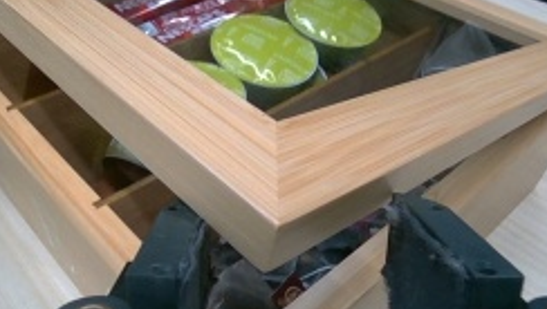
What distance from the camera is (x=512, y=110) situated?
15.3 cm

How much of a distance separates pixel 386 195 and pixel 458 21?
19.2cm

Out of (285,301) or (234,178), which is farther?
(285,301)

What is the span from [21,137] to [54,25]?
0.072 metres

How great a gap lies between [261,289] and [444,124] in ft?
0.273

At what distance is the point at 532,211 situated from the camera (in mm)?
271

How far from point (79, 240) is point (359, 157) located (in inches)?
4.31

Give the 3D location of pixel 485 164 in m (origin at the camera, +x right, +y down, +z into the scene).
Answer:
(0.079, 0.004, 0.184)

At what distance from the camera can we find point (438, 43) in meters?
0.256

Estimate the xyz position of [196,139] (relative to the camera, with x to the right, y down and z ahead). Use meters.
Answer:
(-0.014, -0.003, 0.090)

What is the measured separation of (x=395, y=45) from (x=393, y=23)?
0.033m

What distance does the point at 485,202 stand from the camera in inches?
7.65

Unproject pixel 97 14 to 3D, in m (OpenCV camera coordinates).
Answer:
(-0.051, -0.040, 0.141)

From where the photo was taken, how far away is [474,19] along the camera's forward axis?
0.257 meters

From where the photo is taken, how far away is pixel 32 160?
0.171 metres

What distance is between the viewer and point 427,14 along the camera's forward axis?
269 mm

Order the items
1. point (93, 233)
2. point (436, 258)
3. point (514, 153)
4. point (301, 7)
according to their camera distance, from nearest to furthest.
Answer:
point (436, 258), point (93, 233), point (514, 153), point (301, 7)

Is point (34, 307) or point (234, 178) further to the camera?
point (34, 307)

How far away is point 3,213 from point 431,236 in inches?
9.23

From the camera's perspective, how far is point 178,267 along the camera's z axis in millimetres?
70

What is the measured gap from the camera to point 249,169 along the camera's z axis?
0.086 metres

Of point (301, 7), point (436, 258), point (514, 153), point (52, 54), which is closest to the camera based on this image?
point (436, 258)
